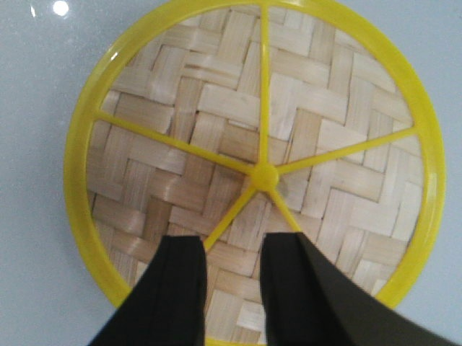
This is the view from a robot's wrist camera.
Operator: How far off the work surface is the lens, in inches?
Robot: 8.9 inches
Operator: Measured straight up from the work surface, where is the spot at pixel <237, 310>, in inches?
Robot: 1.1 inches
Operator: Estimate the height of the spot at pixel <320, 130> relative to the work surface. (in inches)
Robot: 1.4 inches
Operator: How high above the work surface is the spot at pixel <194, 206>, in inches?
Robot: 1.4 inches
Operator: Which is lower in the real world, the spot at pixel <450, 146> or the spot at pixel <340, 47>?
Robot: the spot at pixel <450, 146>
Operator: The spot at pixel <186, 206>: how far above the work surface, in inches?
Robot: 1.4 inches
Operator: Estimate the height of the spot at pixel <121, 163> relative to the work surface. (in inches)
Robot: 1.1 inches
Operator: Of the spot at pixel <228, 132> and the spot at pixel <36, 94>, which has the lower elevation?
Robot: the spot at pixel <36, 94>
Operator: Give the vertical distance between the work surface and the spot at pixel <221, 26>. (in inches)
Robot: 1.0 inches
